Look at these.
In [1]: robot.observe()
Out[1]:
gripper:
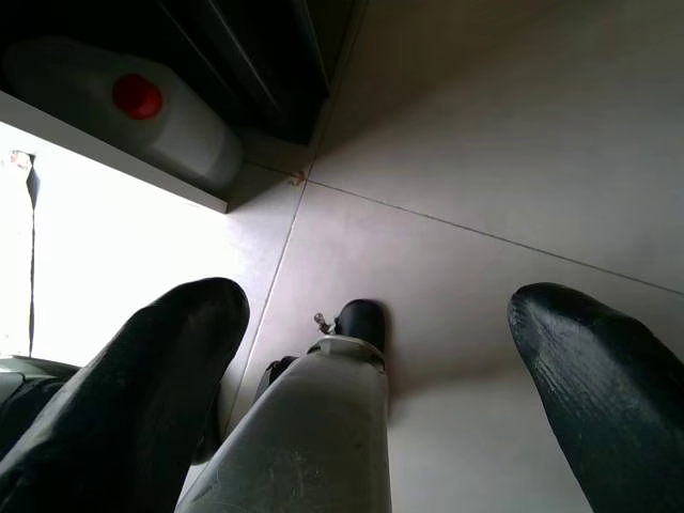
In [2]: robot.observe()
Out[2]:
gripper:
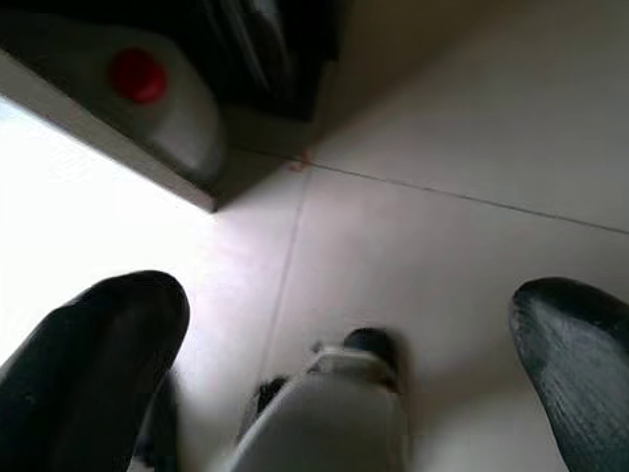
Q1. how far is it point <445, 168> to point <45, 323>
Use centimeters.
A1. 63.0 centimetres.

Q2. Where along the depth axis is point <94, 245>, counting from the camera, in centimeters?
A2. 66.4 centimetres.

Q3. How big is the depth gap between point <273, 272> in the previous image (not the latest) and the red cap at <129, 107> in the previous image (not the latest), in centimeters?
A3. 21.9 centimetres.

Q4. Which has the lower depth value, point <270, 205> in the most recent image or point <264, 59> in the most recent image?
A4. Point <264, 59> in the most recent image.

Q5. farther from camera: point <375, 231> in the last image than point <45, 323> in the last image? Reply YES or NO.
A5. YES.

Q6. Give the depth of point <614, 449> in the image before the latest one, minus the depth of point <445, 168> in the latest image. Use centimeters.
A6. -59.6 centimetres.

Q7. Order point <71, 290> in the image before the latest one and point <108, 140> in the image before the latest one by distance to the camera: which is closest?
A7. Point <108, 140> in the image before the latest one.

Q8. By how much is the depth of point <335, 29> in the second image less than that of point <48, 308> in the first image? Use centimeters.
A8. 11.3 centimetres.

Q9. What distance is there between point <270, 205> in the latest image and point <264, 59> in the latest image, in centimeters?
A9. 19.7 centimetres.

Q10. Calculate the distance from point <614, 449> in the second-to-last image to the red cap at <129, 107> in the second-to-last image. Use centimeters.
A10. 47.8 centimetres.

